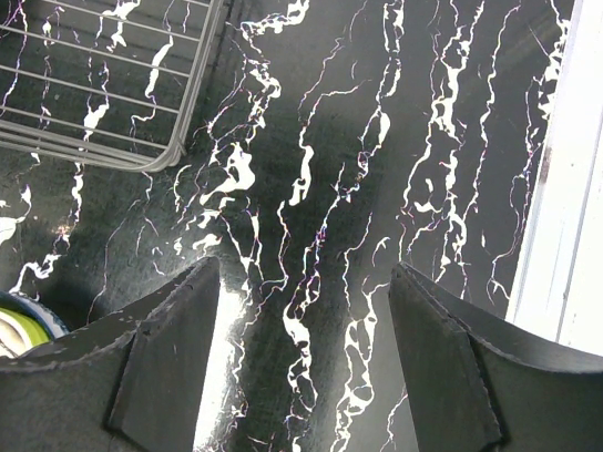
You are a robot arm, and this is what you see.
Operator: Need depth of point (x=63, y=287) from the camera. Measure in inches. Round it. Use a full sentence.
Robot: Point (x=63, y=287) lies at roughly 14 in from the camera.
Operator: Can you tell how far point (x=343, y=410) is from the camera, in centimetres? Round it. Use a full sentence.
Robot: Measured from the camera, point (x=343, y=410) is 37 cm away.
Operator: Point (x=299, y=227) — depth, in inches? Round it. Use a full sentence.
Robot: The camera is separated from point (x=299, y=227) by 14 in.
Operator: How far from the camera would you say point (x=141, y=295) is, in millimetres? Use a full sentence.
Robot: Measured from the camera, point (x=141, y=295) is 352 mm away.
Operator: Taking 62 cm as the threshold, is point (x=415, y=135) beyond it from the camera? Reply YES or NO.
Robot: NO
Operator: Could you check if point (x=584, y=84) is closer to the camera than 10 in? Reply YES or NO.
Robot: NO
